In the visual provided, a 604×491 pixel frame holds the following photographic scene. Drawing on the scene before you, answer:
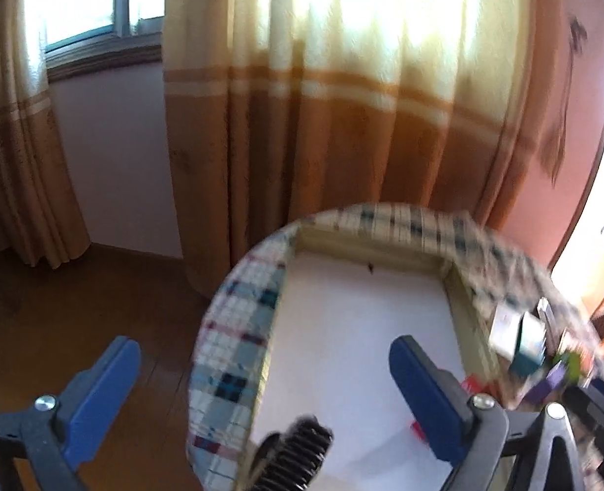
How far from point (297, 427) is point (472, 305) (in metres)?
0.21

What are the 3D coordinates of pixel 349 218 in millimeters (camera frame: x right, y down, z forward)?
(71, -40, 444)

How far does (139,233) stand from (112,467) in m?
0.84

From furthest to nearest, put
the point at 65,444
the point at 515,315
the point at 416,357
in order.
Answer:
the point at 515,315 → the point at 416,357 → the point at 65,444

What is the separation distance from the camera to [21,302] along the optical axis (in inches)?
31.90

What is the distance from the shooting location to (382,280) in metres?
0.34

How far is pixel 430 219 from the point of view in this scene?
0.48m

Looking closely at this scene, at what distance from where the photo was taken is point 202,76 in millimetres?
557

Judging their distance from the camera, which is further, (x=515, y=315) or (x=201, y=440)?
(x=515, y=315)

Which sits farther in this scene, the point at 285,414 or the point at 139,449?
the point at 139,449

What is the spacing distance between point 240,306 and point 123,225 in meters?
0.98

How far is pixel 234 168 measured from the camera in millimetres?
729

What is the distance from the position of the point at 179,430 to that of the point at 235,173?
71.5 cm

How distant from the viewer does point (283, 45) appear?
1.781 ft

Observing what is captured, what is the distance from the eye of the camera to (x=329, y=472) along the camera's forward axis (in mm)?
165

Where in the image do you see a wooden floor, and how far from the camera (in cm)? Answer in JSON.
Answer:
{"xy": [75, 310], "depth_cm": 86.8}

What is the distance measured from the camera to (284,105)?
624 mm

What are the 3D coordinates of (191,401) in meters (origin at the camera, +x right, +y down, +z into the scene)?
(-0.083, 0.122, 0.199)
